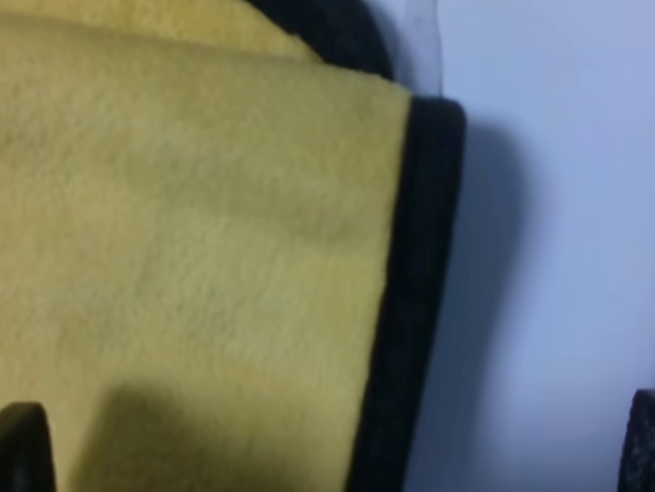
Prompt: What is the depth value of the yellow towel at 165,274 (cm)? Digits only.
Response: 13.0

Prompt: Camera distance of the black edging at 407,335 (cm)? Digits only.
Response: 12.4

Prompt: dist the black edging at 407,335 to the yellow towel at 165,274 (cm)? Digits only.
Response: 4.4

Prompt: Estimate how far from the lens the point at 339,98 is. Measure in cm. Digits only.
Response: 11.9

Prompt: Give the range difference of the point at 477,133 relative to the point at 362,154. Measure in cm. Digits only.
Response: 3.0

